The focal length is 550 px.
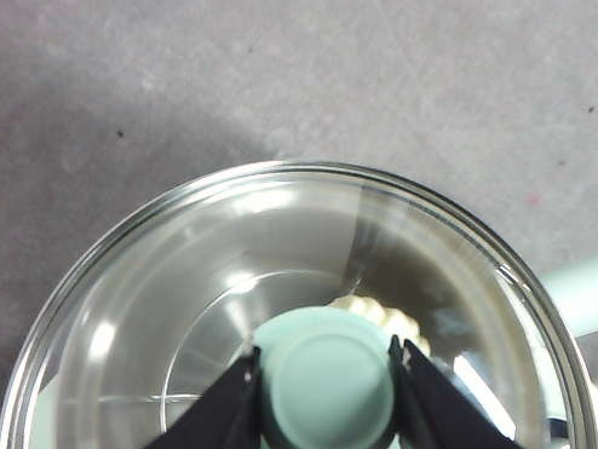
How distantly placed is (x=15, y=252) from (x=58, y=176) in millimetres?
51

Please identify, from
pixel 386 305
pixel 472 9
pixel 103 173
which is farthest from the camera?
pixel 472 9

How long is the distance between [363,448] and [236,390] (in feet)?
0.090

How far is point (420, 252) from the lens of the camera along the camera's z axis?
0.196 m

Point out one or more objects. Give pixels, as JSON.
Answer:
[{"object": "pleated bun", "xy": [358, 305]}]

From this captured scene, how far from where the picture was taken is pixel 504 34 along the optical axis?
40.2 cm

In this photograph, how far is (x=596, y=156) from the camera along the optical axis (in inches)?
14.87

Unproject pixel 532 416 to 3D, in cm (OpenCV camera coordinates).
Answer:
(7.3, 6.1, 17.0)

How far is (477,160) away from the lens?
1.209 ft

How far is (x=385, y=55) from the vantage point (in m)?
0.387

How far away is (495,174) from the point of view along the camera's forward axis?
1.203 feet

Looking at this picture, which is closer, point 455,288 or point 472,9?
point 455,288

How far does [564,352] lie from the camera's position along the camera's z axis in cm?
16.0

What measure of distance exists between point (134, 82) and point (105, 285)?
22.5 cm

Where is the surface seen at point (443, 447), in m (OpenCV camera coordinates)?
(0.022, 0.033, 0.081)

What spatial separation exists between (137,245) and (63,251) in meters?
0.173

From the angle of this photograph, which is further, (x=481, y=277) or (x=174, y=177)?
(x=174, y=177)

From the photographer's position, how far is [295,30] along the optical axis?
38.6cm
